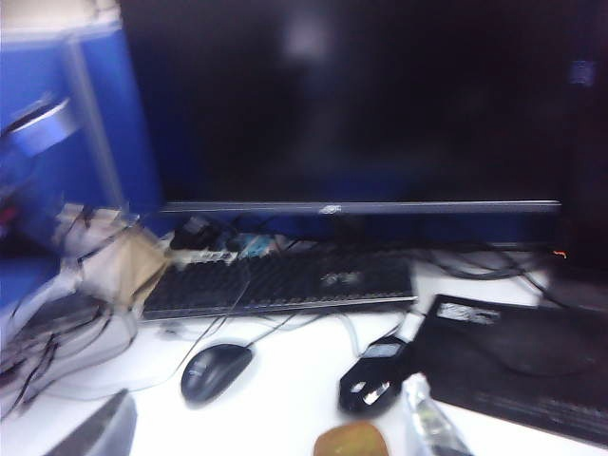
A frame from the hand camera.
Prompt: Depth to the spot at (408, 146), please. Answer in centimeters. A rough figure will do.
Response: The camera is 60 centimeters from the spot at (408, 146).

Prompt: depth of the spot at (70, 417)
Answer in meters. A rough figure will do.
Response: Estimated at 0.53 meters.

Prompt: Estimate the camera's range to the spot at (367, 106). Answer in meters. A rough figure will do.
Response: It's roughly 0.59 meters from the lens.

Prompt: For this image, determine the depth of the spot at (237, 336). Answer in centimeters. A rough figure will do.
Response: It's 63 centimeters away.

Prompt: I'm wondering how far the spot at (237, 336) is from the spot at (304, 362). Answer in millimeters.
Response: About 119 millimeters, straight-line.

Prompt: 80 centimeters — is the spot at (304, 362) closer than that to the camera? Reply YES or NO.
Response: YES.

